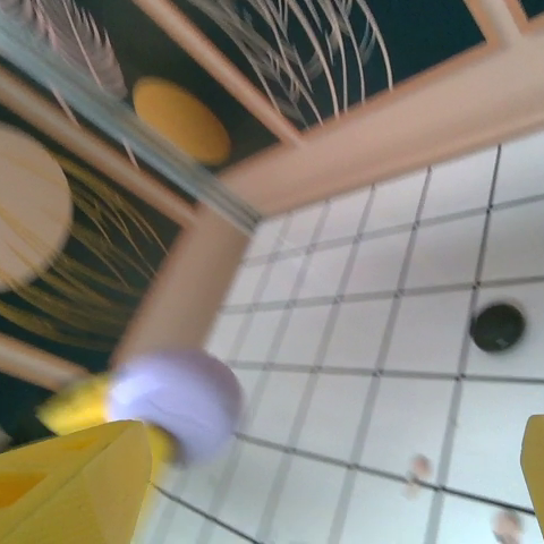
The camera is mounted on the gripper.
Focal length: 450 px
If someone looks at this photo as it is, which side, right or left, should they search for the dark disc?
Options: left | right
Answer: right
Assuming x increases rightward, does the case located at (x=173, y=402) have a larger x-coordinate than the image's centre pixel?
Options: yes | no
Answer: no
